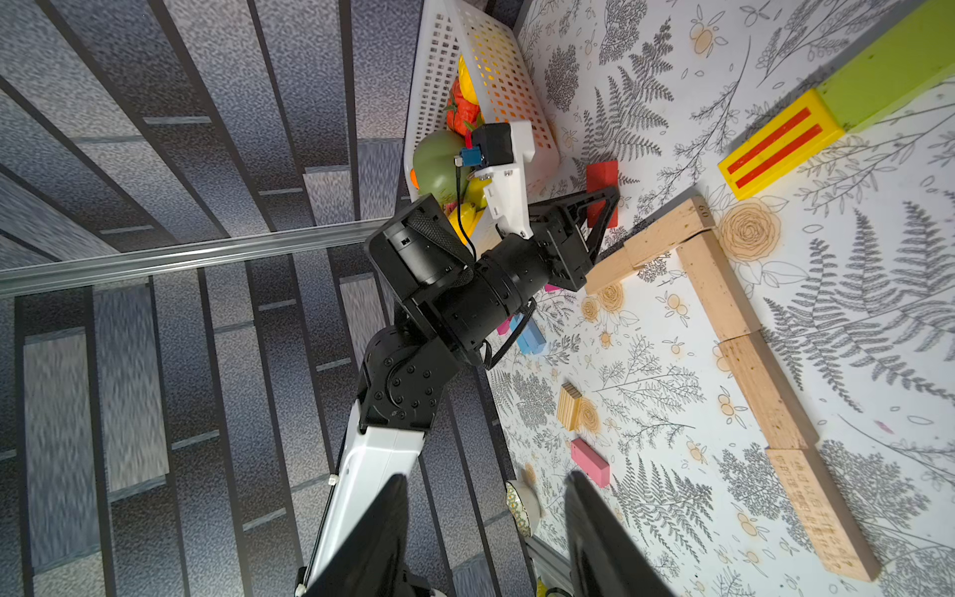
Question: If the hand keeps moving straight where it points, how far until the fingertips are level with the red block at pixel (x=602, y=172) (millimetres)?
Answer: Roughly 283 mm

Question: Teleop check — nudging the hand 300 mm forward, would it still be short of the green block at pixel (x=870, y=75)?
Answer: No

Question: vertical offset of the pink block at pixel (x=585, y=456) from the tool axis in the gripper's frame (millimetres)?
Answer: Down 289 mm

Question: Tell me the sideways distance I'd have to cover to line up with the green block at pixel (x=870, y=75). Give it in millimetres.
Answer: Right 188 mm

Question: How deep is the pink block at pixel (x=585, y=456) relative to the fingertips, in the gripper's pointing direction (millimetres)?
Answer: Roughly 255 mm

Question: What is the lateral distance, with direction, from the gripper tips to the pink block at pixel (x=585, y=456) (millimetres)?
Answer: Right 136 mm

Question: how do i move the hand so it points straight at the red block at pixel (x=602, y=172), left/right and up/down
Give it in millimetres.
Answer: Right 114 mm and up 46 mm

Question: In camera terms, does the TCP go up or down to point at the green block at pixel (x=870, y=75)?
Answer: Up

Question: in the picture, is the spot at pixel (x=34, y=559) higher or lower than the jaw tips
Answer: Lower

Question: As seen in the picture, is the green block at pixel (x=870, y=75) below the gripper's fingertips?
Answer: No

